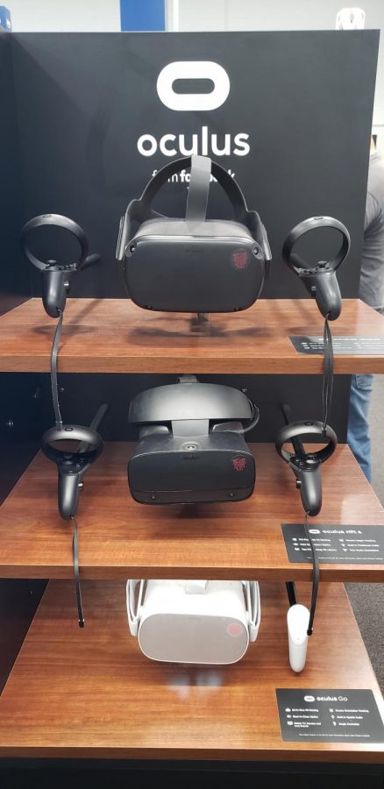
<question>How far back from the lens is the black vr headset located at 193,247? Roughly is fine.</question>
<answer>3 ft</answer>
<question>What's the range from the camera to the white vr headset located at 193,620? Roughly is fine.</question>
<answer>4 ft</answer>
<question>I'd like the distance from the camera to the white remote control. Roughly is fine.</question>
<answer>4 ft</answer>
